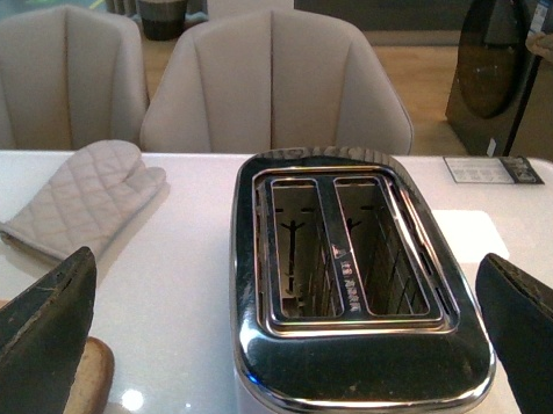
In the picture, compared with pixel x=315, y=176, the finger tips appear lower.
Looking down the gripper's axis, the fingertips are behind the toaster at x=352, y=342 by 9.8cm.
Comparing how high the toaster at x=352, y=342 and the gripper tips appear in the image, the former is lower.
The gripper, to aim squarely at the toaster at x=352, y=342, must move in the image down.
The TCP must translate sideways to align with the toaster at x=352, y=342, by 5.1cm right.
